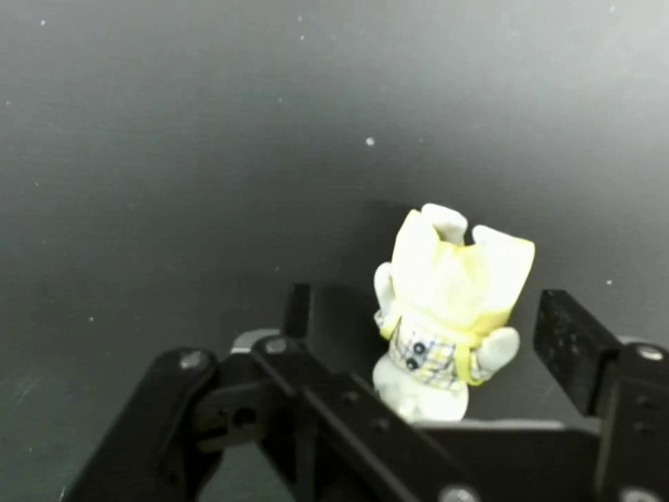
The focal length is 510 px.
Prompt: Camera-to-small white-and-cream bunny toy seen at [446, 299] range? Roughly is fine. Don't use digits.
Response: six inches

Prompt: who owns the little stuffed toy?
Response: can't tell from the photo

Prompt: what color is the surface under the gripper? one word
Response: black

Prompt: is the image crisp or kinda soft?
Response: a bit soft and blurry

